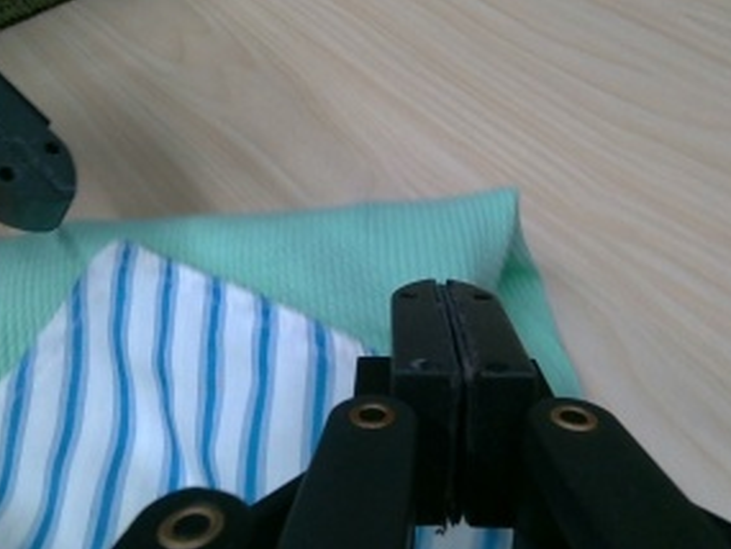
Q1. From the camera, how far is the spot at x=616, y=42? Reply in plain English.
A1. The distance between the lens and the spot at x=616, y=42 is 24.2 centimetres.

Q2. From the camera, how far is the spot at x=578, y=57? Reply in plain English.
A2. The distance between the lens and the spot at x=578, y=57 is 23.8 centimetres.

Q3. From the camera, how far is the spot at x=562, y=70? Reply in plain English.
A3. The distance between the lens and the spot at x=562, y=70 is 23.4 centimetres.

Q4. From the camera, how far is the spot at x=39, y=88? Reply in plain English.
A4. The distance between the lens and the spot at x=39, y=88 is 26.1 centimetres.

